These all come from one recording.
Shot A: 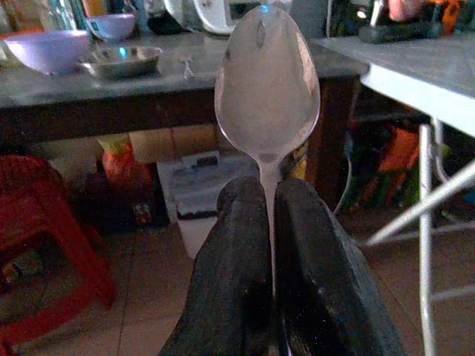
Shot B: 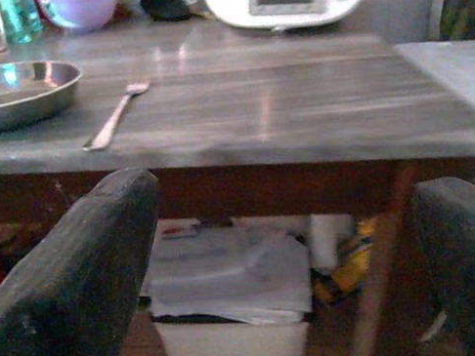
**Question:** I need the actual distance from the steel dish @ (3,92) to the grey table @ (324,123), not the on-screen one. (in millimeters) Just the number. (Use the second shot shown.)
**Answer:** 324

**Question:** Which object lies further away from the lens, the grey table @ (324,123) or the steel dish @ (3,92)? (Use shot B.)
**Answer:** steel dish

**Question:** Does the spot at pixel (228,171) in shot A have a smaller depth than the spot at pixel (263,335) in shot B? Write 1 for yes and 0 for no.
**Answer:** 0

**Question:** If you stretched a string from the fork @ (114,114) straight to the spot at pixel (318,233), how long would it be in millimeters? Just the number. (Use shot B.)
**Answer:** 598

